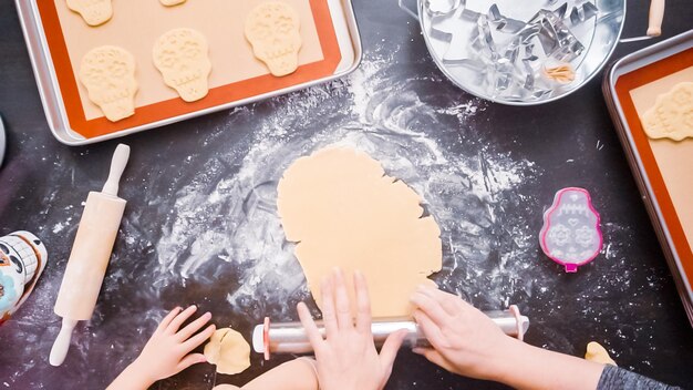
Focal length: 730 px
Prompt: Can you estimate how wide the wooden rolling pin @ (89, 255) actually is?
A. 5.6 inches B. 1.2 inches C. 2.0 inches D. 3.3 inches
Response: C

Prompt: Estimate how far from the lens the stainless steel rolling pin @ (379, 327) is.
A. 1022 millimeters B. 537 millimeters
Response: A

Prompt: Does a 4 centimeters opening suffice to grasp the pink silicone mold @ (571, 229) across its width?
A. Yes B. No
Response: B

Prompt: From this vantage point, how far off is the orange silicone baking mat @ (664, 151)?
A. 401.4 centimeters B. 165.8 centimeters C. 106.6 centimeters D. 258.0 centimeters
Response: C

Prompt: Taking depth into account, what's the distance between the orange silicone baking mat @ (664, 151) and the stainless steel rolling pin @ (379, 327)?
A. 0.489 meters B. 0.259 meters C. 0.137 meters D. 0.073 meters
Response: A

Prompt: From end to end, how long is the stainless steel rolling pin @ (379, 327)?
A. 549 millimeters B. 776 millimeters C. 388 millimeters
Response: C

